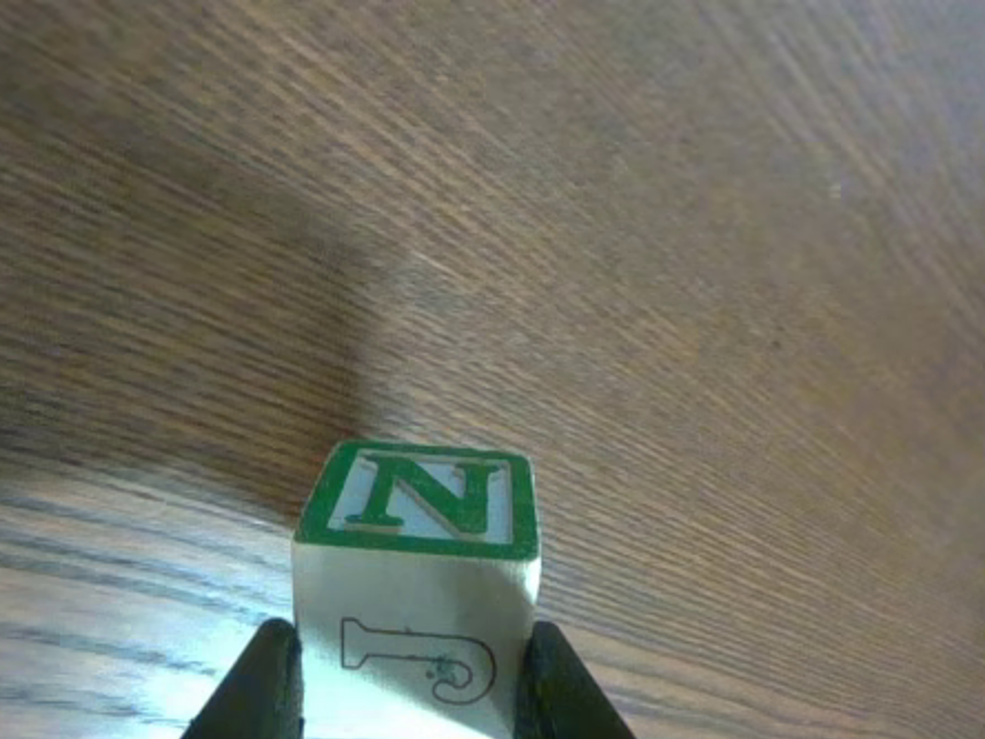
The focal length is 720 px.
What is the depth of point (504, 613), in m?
0.087
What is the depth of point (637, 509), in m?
0.178
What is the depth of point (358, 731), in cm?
9.3
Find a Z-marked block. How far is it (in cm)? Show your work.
Position in the image: (418, 533)
Edges: (292, 586), (534, 603)
Apparent span = sqrt((534 - 292)**2 + (603 - 586)**2) = 243 px
Physical span ~ 2.9 cm
Depth = focal length * physical span / apparent span = 720 * 2.9 / 243 = 8.6 cm
